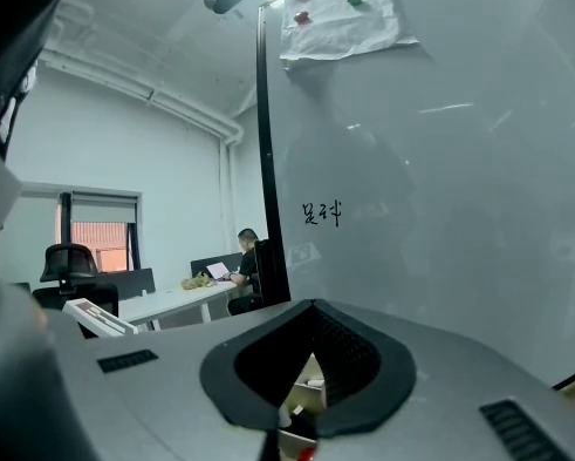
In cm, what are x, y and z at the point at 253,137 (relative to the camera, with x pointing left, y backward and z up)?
(56.8, -260.1, 145.2)

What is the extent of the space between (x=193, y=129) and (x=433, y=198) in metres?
2.973

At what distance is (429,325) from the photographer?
145 mm

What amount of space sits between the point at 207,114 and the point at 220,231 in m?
1.641

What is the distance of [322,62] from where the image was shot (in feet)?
0.606

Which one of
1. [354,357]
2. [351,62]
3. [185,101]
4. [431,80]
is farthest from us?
[185,101]

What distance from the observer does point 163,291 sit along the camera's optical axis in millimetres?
1673

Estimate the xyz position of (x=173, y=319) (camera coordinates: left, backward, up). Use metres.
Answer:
(1.022, -1.392, -0.789)

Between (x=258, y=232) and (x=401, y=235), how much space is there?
2.473 m

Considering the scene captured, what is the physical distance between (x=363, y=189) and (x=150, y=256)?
88.93 inches

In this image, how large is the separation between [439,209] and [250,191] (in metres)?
2.656

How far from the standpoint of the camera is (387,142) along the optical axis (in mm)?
158

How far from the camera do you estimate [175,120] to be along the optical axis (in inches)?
79.07

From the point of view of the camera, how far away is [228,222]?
2.619 m

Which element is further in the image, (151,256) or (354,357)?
(151,256)

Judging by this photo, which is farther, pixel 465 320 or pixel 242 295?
pixel 242 295

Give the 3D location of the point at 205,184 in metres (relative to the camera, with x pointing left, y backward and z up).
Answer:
(1.175, -2.401, 0.632)

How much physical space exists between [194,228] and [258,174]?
45.66 inches

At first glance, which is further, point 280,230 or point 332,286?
point 280,230

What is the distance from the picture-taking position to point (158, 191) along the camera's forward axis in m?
1.870

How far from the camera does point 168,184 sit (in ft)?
6.450

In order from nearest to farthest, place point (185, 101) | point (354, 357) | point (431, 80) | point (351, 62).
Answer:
point (354, 357)
point (431, 80)
point (351, 62)
point (185, 101)

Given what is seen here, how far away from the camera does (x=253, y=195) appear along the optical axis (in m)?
2.603
